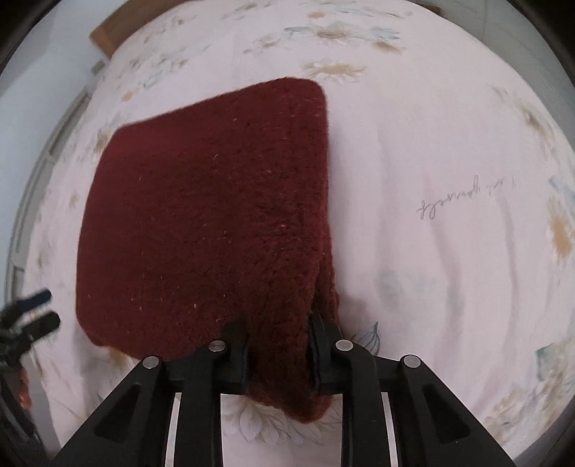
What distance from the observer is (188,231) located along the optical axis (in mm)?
149

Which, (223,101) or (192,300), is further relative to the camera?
(223,101)

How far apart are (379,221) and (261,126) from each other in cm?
11.3

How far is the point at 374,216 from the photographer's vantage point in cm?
15.7

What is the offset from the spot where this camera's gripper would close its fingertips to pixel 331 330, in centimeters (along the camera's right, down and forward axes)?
(1.9, 0.0, -4.1)

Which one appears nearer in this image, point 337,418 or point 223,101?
point 337,418

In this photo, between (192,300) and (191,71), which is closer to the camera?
(192,300)

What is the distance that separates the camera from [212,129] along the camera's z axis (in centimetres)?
16.6

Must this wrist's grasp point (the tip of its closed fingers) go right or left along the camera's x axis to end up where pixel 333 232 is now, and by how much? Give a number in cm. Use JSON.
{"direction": "right", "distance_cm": 3.6}

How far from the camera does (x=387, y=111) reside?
17.7cm

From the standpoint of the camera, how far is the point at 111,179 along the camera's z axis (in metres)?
0.179

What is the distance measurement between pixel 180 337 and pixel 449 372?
7.90 inches

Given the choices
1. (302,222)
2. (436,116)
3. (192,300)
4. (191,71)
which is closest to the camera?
(302,222)

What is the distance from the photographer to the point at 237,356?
0.075 meters

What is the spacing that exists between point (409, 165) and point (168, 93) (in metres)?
0.431

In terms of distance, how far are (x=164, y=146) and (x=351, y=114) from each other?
186 mm

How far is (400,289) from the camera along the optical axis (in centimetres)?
13.8

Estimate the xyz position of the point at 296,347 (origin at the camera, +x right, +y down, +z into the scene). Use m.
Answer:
(0.005, 0.043, 0.086)

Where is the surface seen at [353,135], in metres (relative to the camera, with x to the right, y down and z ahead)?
(0.064, -0.101, 0.179)

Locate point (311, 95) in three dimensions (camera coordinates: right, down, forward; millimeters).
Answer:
(21, -116, 143)

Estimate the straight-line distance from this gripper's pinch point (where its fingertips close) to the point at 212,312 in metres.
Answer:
0.048

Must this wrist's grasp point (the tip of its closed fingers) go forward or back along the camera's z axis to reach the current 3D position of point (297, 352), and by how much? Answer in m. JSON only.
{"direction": "back", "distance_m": 0.044}

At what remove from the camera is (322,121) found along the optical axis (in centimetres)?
13.7

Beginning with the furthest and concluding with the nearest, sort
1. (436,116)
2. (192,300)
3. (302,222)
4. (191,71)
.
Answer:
1. (191,71)
2. (436,116)
3. (192,300)
4. (302,222)

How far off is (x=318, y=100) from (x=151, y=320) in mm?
213

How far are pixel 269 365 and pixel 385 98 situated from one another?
0.845ft

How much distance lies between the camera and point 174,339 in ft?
0.449
